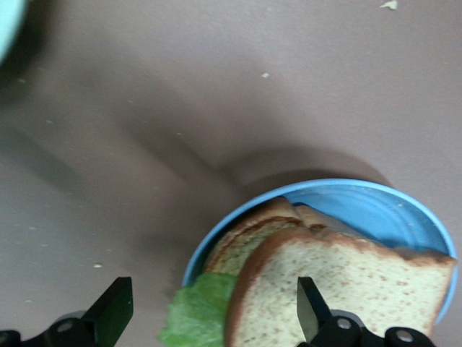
<question>What forward distance along the gripper's pointing direction separates the fingertips from the top bread slice near <392, 288>, in cm?</question>
<answer>Approximately 1.1 centimetres.</answer>
<question>What forward distance along the gripper's pointing direction separates the fingertips from the blue plate near <385, 215>, in cm?</question>
<answer>Approximately 4.5 centimetres.</answer>
<question>What forward distance along the gripper's pointing direction separates the fingertips from the lettuce near <198, 309>, in cm?</question>
<answer>Approximately 1.6 centimetres.</answer>
<question>Is the lettuce near <198, 309> found on the right side of the jaws from the camera's view? Answer yes or no.</question>
<answer>No.</answer>
